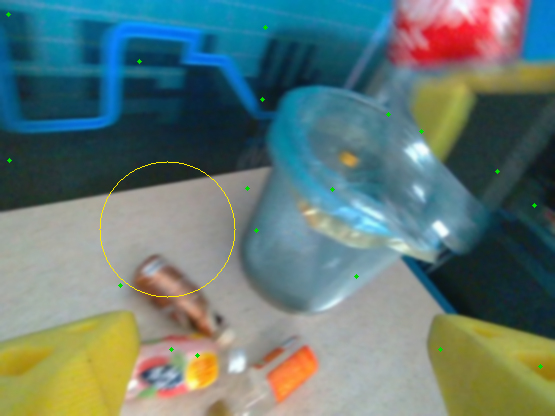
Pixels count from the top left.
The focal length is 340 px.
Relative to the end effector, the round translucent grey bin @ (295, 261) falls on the right.
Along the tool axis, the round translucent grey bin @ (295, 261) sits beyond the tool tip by 317 millimeters.
